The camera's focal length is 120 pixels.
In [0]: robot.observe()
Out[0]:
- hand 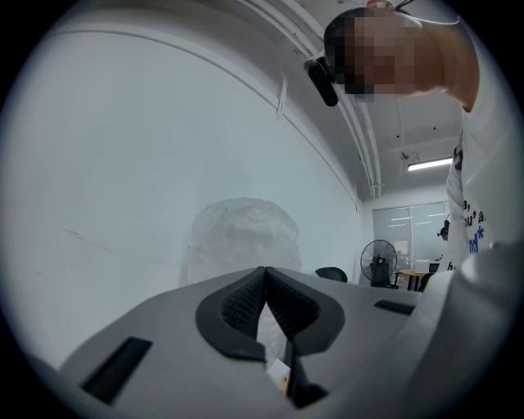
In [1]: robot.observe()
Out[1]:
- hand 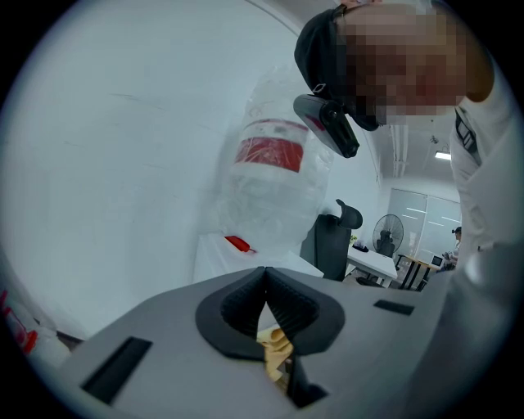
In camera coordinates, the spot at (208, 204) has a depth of 35 centimetres.
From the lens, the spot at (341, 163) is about 84 centimetres away.
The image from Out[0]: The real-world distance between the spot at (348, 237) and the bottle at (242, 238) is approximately 194 centimetres.
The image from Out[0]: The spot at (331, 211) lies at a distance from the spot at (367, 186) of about 341 centimetres.
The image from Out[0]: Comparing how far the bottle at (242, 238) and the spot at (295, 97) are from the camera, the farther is the spot at (295, 97).
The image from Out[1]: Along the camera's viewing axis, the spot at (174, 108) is 25 centimetres out.
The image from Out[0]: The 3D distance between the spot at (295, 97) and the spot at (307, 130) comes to 45 centimetres.
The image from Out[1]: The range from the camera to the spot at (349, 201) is 105 centimetres.
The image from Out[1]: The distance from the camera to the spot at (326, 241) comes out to 74 centimetres.
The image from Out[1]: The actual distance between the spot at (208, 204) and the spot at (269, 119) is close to 28 centimetres.
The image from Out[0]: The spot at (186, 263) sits 32 centimetres from the camera.
